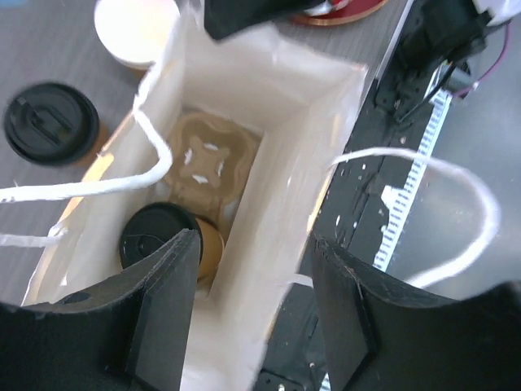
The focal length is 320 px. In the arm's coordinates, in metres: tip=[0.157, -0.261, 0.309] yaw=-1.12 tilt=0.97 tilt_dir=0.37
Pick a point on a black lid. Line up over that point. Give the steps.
Black lid: pixel (51, 121)
Spot straight below the gripper: (231, 230)
Offset right in the picture ≈ -0.184 m
Offset up in the picture ≈ 0.108 m
Picture right, in the arm's axes = (cos(yaw), sin(yaw)) = (cos(-1.12), sin(-1.12)) = (0.436, -0.900)
Picture up, in the arm's axes = (-sin(yaw), cos(yaw)) = (0.900, 0.436)
Move = offset right × picture right + offset up × picture up = -0.184 × (0.436, -0.900) + 0.108 × (0.900, 0.436) = (0.017, 0.213) m
New position = tip + move = (0.157, -0.261) + (0.017, 0.213) = (0.174, -0.048) m
Length of the move = √(0.017² + 0.213²) = 0.214 m
Already lined up (within 0.02 m)? 0.214 ≥ 0.02, so no
